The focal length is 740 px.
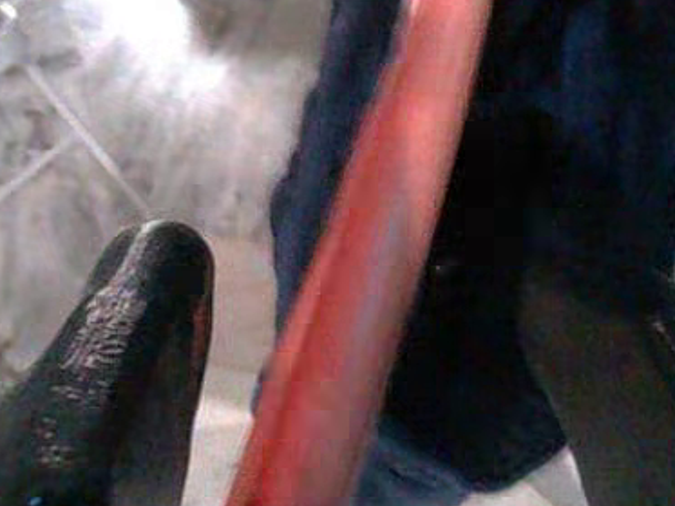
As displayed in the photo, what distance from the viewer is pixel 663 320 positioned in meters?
0.07

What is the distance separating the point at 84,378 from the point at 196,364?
0.02m

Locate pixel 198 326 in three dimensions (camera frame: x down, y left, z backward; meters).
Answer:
(0.009, 0.016, -0.086)

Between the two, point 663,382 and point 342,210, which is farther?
point 342,210

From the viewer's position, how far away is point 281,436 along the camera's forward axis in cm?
8.1

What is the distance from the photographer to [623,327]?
7.5 cm

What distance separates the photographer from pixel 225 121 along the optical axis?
1266 millimetres

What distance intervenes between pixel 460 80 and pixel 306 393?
0.04 m

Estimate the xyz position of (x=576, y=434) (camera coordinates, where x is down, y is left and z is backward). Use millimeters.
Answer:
(21, -27, -85)

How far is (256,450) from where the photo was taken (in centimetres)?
8.2

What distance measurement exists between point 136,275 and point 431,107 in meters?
0.04

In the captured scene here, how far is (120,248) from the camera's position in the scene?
0.09m

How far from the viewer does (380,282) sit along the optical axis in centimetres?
8.7

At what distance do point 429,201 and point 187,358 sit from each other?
0.04m

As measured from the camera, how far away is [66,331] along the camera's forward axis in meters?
0.07

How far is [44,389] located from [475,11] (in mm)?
70

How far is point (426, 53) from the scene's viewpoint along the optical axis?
0.306 ft

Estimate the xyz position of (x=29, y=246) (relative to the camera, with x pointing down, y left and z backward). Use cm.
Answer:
(-1.0, 48.0, -113.3)

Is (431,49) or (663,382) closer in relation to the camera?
(663,382)
